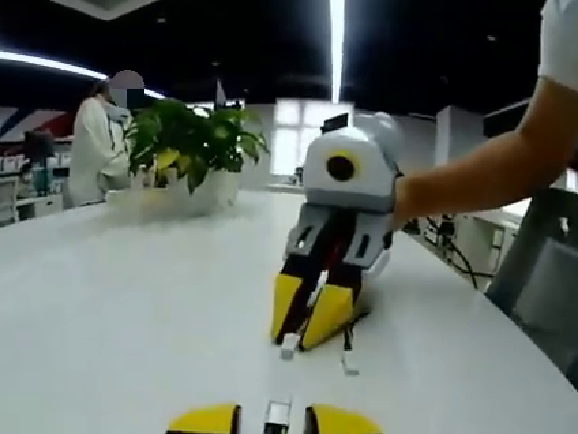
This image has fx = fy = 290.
Q: Report the depth difference of the surface at (303, 384) with respect to the white connector at (278, 411). A rough figure will do. Reply in plain English.
A: It's 1 in farther away.
Q: Report the depth difference of the potted plant at (187, 138) with respect to the white table at (51, 343). A rough figure will do. Reply in plain English.
A: It's 20 in farther away.
Q: Report the depth difference of the surface at (398, 295) with respect to the surface at (132, 366). A rough figure will do. Reply in plain English.
A: It's 6 in farther away.
